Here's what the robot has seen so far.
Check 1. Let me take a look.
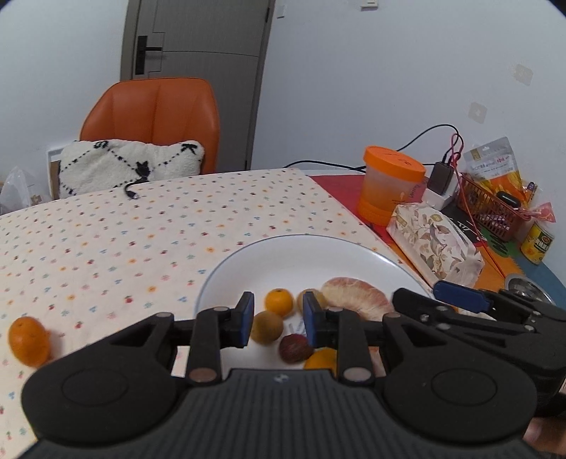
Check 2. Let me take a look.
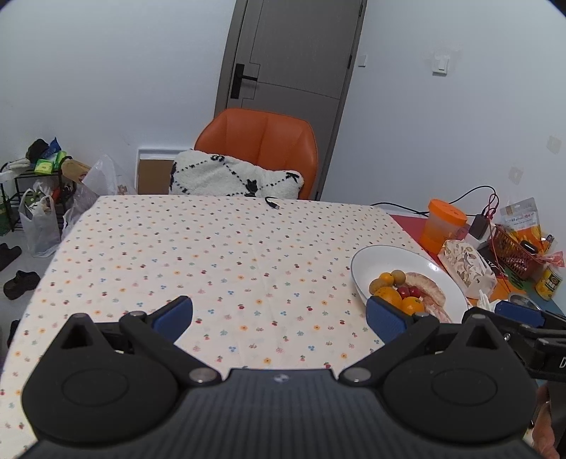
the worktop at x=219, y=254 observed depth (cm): 39.2
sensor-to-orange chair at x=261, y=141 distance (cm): 98.9
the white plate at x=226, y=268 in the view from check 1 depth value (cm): 21.4
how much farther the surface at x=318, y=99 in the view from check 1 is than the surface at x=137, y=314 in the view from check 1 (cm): 90.7
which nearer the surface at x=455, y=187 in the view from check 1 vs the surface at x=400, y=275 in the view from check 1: surface at x=400, y=275 in the view from check 1
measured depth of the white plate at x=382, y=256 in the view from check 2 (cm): 42.5
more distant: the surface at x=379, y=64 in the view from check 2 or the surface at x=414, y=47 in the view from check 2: surface at x=379, y=64 in the view from check 2
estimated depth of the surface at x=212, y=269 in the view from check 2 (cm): 35.9
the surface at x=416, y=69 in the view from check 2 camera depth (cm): 102.3
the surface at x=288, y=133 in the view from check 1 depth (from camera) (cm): 136.5
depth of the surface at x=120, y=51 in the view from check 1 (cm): 96.5
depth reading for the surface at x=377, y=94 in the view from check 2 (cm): 134.3
